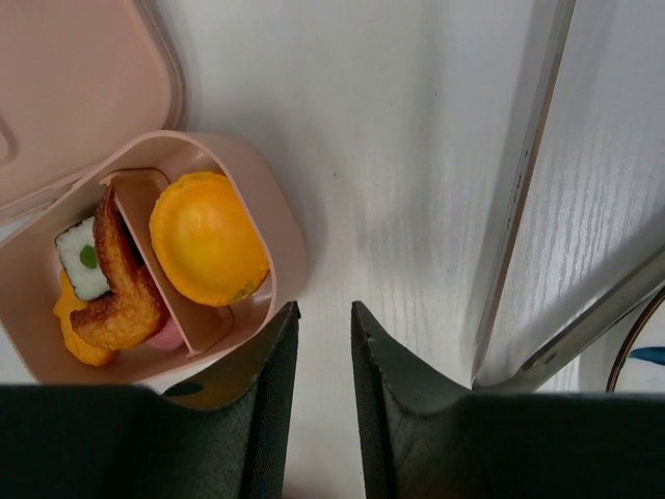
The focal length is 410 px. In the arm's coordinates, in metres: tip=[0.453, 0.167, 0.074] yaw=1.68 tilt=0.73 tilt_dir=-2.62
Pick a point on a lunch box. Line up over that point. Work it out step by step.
Lunch box: pixel (90, 88)
Spot straight below the gripper: (361, 271)
Error right in the image ≈ -0.142 m
Error up in the image ≈ 0.090 m
Image right, in the arm's axes = (cos(yaw), sin(yaw)) = (cos(1.68), sin(1.68)) = (-0.109, 0.994)
Image up, in the arm's axes = (-sin(yaw), cos(yaw)) = (-0.994, -0.109)
Move = error right × image right + error up × image up = -0.142 × (-0.109, 0.994) + 0.090 × (-0.994, -0.109) = (-0.074, -0.151) m
New position = tip + move = (0.453, 0.167) + (-0.074, -0.151) = (0.379, 0.016) m
Distance to move = √((-0.074)² + (-0.151)²) = 0.168 m
Already lined up (within 0.02 m)? 0.168 ≥ 0.02, so no
